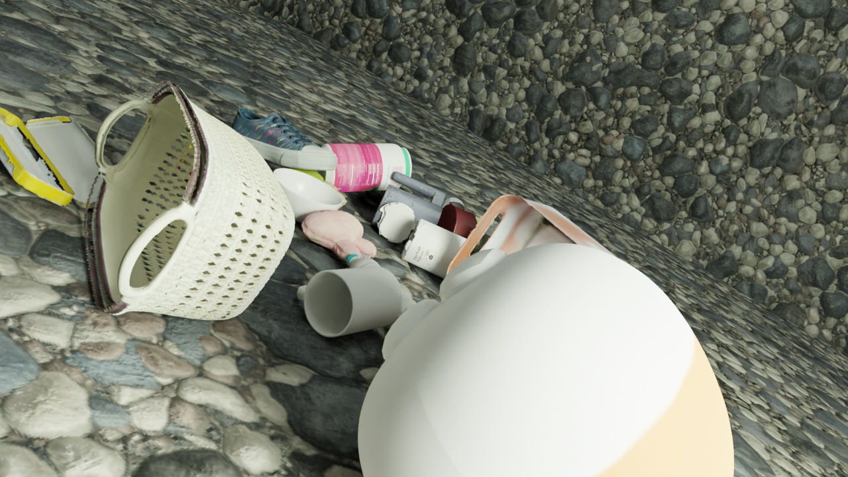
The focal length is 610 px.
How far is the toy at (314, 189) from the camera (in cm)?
103.8
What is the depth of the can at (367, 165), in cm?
113.2
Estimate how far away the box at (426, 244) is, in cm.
100.3
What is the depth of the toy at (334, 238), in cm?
88.9
